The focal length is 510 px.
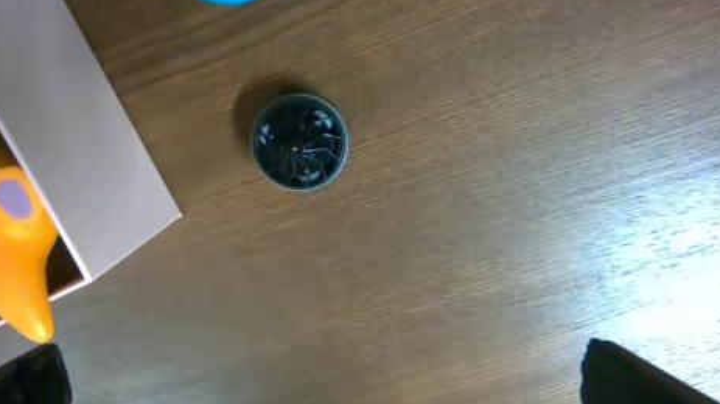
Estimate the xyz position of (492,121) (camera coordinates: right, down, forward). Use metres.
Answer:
(0.071, -0.044, 0.283)

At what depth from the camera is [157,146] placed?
0.960 feet

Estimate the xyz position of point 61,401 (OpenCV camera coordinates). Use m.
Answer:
(-0.057, 0.038, 0.091)

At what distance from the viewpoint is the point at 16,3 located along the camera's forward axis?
0.23 m

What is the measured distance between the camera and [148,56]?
0.916 ft

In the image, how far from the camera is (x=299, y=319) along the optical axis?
31.8 cm

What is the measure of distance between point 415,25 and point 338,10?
0.04 meters

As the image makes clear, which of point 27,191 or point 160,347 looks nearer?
point 27,191

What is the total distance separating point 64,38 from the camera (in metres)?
0.26

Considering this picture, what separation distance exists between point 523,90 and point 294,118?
124 mm

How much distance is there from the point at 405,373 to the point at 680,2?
255mm

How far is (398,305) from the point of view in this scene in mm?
314

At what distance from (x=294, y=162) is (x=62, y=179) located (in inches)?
4.43

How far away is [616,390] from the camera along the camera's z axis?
8.7 centimetres

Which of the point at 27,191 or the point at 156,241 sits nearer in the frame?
the point at 27,191

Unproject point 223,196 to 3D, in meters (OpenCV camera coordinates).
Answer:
(-0.083, -0.003, 0.299)

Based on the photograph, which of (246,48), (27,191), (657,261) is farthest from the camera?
(657,261)

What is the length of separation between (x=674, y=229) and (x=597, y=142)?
66 mm

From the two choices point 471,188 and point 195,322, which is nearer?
point 471,188

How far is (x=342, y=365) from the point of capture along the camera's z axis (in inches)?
12.82

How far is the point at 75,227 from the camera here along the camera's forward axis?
0.21 metres

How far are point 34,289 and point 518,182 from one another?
25.3cm

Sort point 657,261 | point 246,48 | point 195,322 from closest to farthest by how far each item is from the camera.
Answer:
point 246,48, point 657,261, point 195,322
